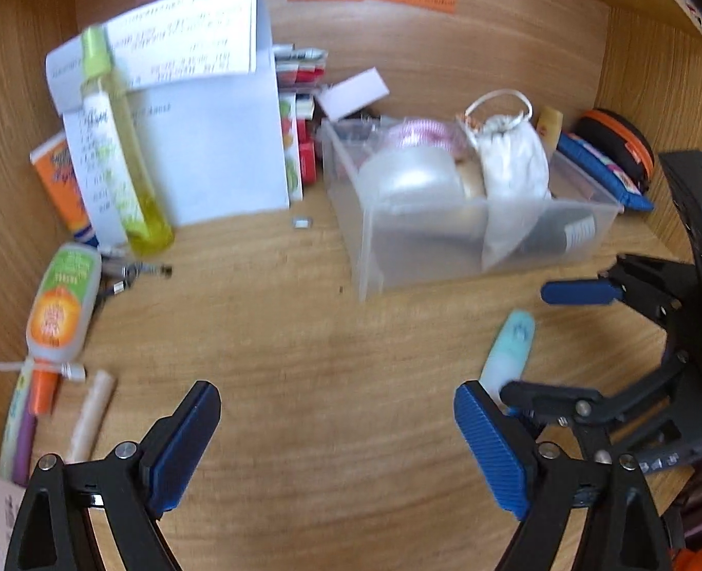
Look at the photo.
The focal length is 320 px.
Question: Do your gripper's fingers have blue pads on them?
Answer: Yes, blue pads

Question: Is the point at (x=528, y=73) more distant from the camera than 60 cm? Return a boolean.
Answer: False

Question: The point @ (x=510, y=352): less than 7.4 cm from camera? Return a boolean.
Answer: False

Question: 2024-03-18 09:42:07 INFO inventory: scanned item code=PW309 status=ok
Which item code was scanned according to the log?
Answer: PW309

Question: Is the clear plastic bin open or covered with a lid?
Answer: The bin is open, with things sticking out of the top.

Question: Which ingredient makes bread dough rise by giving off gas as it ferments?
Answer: Yeast

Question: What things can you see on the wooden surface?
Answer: Bottles, tubes, papers, a filled plastic bin, pens and a robot arm

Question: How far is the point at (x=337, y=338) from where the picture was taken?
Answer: That's 19.8 cm.

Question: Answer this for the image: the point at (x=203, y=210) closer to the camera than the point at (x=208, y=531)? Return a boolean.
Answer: False

